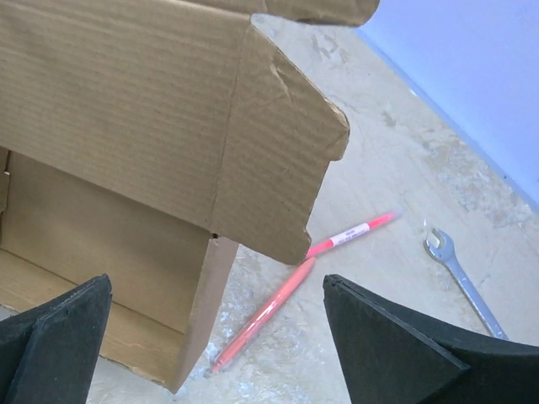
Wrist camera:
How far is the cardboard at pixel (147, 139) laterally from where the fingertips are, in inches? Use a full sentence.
The side-to-side move that centers the gripper on the cardboard at pixel (147, 139) is 1.2 in left.
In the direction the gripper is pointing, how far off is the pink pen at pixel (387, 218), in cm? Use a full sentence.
Along where the gripper points, the separation between its tips and the pink pen at pixel (387, 218) is 18.4 cm.
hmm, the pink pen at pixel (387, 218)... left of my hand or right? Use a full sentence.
Compared with the jaws, the pink pen at pixel (387, 218) is off to the right.
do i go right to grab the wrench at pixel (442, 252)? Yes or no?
Yes.
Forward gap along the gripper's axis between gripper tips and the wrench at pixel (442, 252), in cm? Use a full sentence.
The forward offset of the wrench at pixel (442, 252) from the gripper's fingertips along the approach axis is 15.4 cm.
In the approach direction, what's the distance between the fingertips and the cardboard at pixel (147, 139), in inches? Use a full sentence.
In the gripper's forward direction, the gap from the tips to the cardboard at pixel (147, 139) measures 1.8 in.
